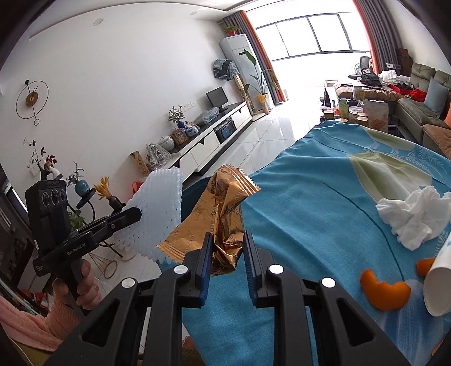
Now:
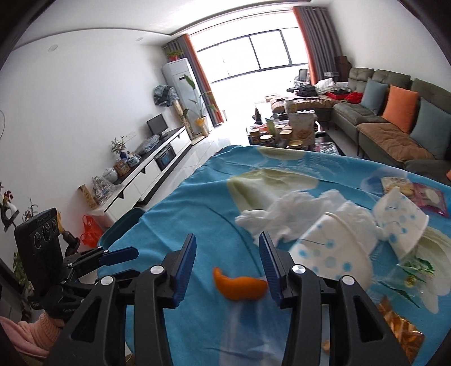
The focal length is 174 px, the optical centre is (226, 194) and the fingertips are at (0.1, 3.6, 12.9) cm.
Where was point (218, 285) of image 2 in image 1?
[366, 291]
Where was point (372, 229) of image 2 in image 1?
out of view
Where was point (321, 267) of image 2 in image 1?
out of view
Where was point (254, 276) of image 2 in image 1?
[402, 281]
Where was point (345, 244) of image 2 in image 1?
out of view
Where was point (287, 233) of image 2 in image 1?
[430, 232]
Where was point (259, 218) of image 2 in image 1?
[404, 211]
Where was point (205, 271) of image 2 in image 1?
[346, 273]
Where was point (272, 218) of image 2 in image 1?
[415, 212]
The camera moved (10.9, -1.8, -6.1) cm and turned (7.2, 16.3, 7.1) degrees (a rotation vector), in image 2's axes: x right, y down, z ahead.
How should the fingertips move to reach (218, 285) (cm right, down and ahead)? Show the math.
In image 1: (366, 291)
Lens distortion: too large to triangulate
Depth ≈ 16.7 cm
Right of the camera ≈ -0.9 cm
Down from the camera ≈ 9.7 cm
Offset = (right, down, depth) - fingertips = (-0.9, 9.7, 16.7) - (0.1, 3.6, 12.9) = (-1.0, 6.1, 3.8) cm
Between the fingers? no
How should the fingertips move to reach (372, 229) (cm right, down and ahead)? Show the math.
In image 1: out of view, so can't triangulate
Depth ≈ 14.3 cm
Right of the camera ≈ 16.7 cm
Down from the camera ≈ 3.9 cm
Offset = (right, down, depth) - fingertips = (16.7, 3.9, 14.3) - (0.1, 3.6, 12.9) = (16.6, 0.3, 1.4) cm
Between the fingers? no
